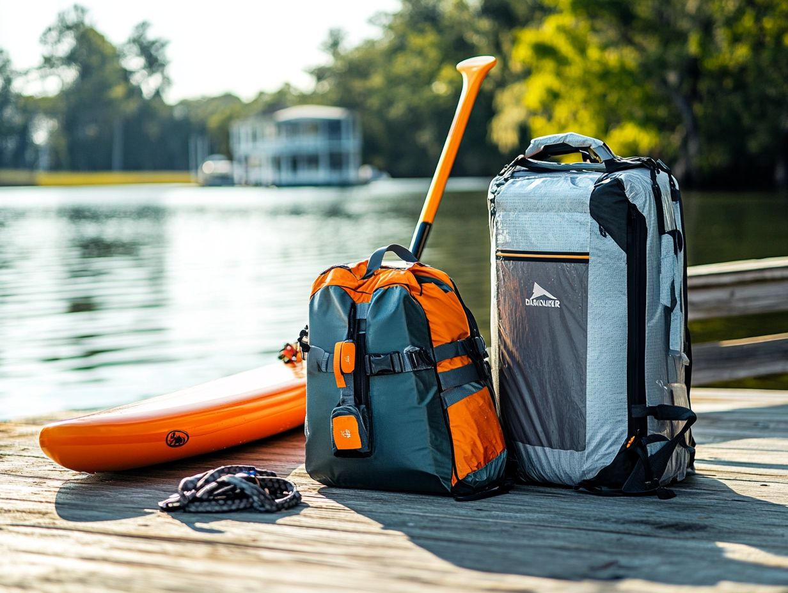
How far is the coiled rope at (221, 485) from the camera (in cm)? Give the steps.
Endpoints: (160, 502), (301, 501)
Actual span ≈ 37.9 cm
Apparent span = √((301 − 160)² + (502 − 501)²) = 141 px
Focal length ≈ 940 px
Distance from the camera = focal length × actual span ÷ apparent span = 940 × 37.9 ÷ 141 = 252.7 cm
